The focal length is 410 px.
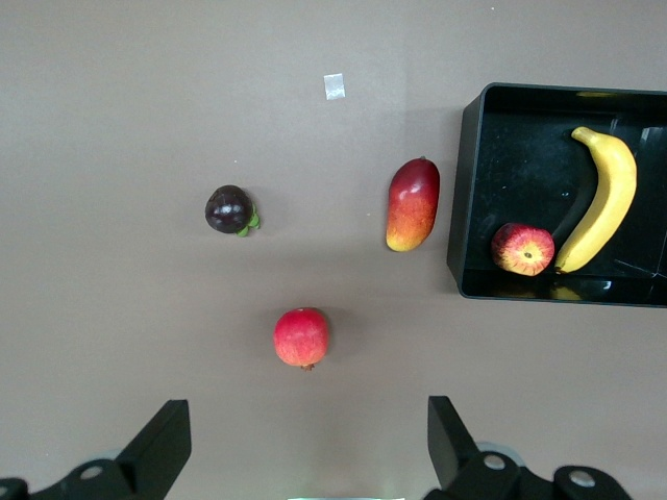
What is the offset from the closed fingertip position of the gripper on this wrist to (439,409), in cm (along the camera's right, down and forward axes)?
(4.5, -0.9, -2.7)

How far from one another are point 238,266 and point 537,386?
1.595 feet

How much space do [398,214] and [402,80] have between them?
0.565 feet

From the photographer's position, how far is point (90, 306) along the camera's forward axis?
59.7cm

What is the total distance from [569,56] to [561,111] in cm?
6.7

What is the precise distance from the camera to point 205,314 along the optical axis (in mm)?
596

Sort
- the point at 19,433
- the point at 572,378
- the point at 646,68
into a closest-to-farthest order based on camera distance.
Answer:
1. the point at 646,68
2. the point at 572,378
3. the point at 19,433

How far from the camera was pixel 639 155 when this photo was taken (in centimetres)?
53.5

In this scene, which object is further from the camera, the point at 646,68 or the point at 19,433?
the point at 19,433

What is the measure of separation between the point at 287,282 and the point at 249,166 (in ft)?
0.56

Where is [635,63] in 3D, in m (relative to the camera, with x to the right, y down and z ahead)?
(0.377, -0.242, 0.507)

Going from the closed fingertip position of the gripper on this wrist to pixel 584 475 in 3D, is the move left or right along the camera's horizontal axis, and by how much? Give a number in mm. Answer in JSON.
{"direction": "right", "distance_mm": 69}

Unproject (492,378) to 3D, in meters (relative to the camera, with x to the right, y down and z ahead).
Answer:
(0.237, 0.189, 0.612)

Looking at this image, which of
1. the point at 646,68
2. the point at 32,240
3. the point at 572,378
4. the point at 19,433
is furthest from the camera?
the point at 19,433

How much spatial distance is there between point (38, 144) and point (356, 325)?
50.5cm

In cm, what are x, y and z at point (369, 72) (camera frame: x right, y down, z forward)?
(4.2, -23.3, 51.3)

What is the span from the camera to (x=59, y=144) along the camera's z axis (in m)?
0.54

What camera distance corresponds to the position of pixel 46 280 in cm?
58.8

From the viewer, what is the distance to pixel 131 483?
0.11 m

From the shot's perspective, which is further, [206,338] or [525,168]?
[206,338]

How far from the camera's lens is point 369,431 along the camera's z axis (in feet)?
2.09

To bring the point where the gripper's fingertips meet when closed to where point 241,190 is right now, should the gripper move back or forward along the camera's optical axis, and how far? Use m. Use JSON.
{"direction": "forward", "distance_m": 0.367}

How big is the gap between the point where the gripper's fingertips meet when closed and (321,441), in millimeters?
535

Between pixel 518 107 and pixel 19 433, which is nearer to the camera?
pixel 518 107

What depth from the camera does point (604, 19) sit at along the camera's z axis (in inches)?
19.48

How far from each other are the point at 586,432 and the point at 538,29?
59.4 centimetres

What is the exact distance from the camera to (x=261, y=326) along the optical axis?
598 millimetres
